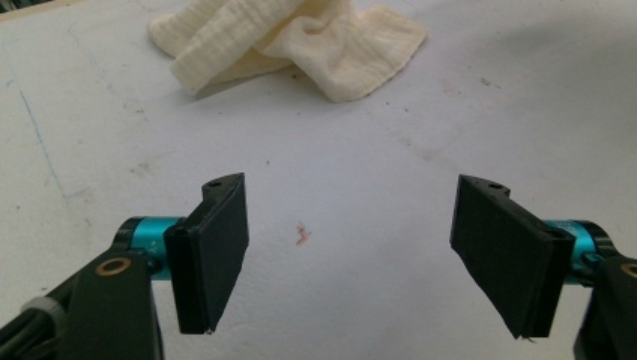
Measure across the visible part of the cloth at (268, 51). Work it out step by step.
Physical span ≈ 21.3 cm
Opposite edges: (166, 51), (413, 51)
Apparent span = 413 - 166 = 247 px
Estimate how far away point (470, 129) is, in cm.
22.3
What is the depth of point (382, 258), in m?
0.164
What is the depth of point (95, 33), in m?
0.297
